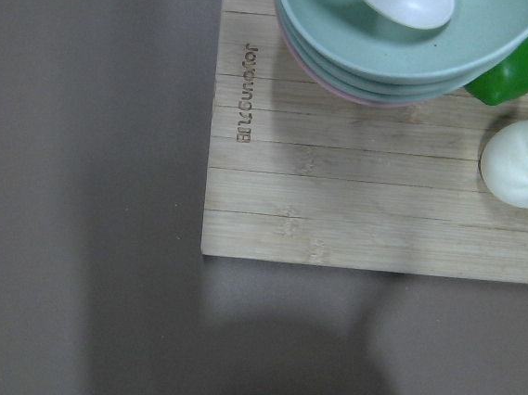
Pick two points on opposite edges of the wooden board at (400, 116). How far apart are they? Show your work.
Real size ~ 21.1 cm
Endpoints: (215, 100), (503, 126)
Apparent size = sqrt((503 - 215)**2 + (126 - 100)**2) = 289 px
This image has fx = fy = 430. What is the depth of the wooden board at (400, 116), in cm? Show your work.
Depth = focal length * real size / apparent size = 430 * 21.1 / 289 = 31.4 cm
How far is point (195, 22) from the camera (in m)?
0.32
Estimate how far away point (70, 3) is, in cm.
32.2
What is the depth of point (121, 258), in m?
0.33
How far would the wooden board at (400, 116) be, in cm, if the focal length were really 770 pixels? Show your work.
Depth = focal length * real size / apparent size = 770 * 21.1 / 289 = 56.2 cm
